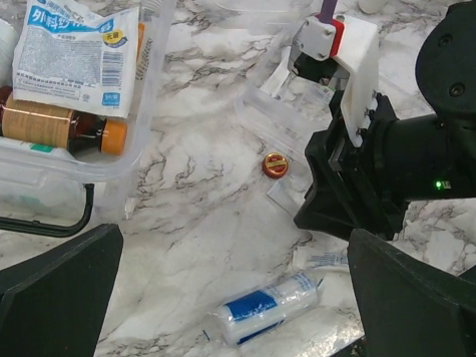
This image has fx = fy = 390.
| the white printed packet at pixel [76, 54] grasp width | 87 millimetres |
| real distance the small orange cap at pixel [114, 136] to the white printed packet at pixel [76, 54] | 71 millimetres |
